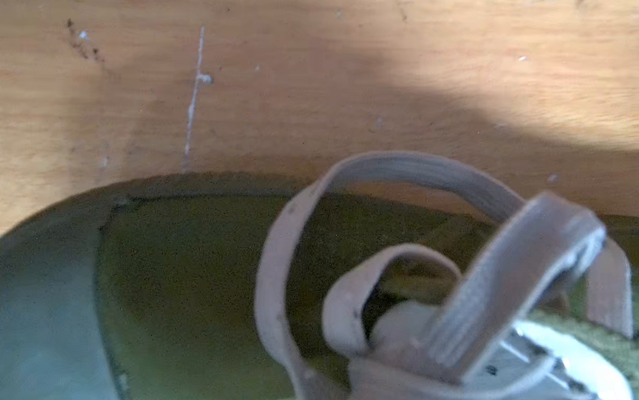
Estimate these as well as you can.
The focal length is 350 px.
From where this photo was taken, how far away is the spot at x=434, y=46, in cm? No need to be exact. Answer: 14
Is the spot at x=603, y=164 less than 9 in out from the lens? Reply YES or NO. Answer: YES
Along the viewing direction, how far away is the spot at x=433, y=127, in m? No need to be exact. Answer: 0.15
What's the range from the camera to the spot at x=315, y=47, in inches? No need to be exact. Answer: 6
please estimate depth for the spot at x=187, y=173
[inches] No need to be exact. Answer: 6
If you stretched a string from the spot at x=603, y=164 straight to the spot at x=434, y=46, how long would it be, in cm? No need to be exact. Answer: 10
